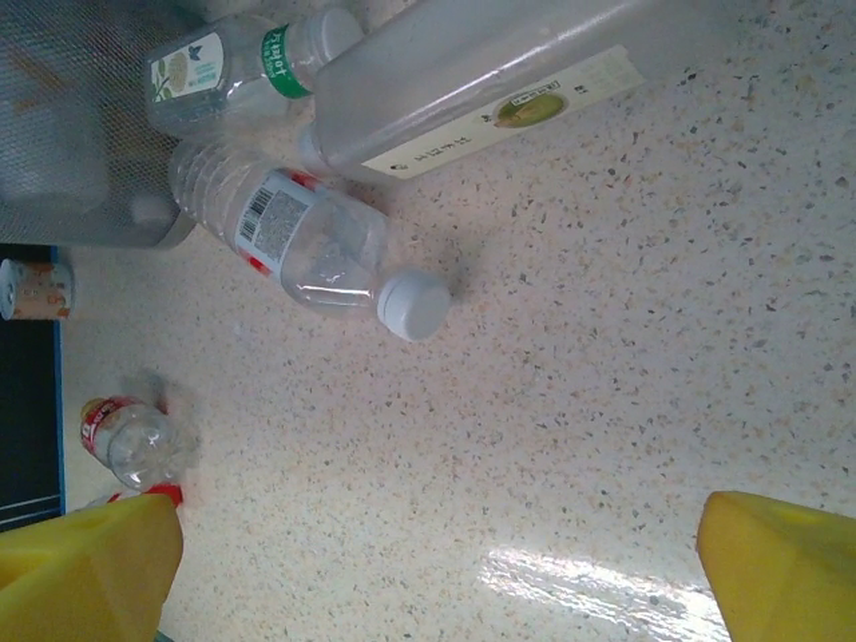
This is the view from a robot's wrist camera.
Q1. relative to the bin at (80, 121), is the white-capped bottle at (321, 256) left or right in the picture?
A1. Right.

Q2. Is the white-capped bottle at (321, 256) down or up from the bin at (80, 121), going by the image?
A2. Down.

